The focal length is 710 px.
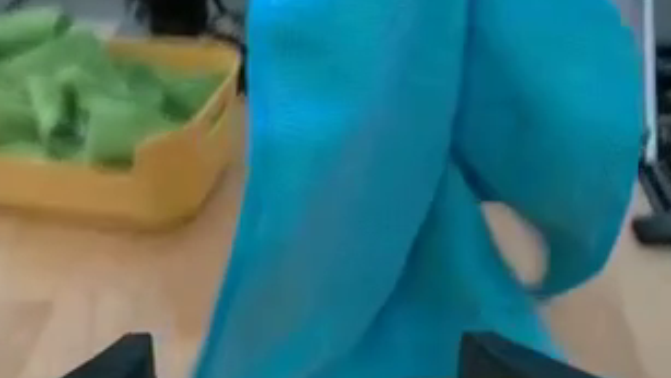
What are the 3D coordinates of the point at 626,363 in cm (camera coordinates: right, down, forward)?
(15.2, 9.3, 38.9)

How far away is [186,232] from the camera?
0.48 metres

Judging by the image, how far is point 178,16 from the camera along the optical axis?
0.62m

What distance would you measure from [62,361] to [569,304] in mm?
294

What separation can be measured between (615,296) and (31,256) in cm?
36.8

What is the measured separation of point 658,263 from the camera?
46.1cm

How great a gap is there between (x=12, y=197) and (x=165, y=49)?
15.7 centimetres

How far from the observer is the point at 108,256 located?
457 millimetres

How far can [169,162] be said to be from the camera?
44.5 centimetres

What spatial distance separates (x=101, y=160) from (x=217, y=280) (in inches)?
4.33

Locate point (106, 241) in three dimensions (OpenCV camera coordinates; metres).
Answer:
(-0.158, 0.036, 0.471)

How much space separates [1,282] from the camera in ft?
1.41

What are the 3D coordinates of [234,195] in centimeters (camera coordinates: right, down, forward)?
(-7.5, 0.5, 51.9)

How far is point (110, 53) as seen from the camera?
0.52 metres

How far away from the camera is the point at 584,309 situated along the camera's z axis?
42.4 cm

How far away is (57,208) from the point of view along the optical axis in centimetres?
48.3

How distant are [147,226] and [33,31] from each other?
16.4cm
